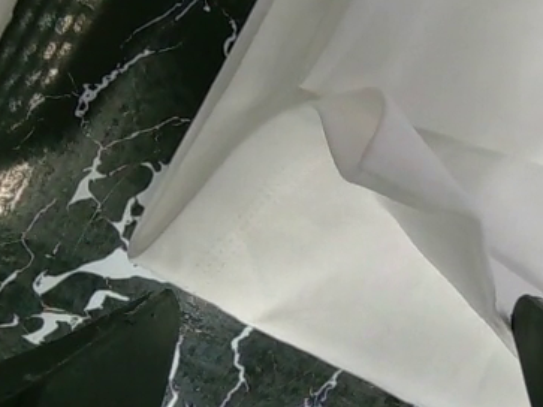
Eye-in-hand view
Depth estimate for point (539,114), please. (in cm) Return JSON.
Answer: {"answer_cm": 17}
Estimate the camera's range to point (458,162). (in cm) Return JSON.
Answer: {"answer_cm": 17}
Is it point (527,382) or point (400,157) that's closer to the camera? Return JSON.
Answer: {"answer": "point (527,382)"}
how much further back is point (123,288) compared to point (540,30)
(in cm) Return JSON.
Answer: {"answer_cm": 3}
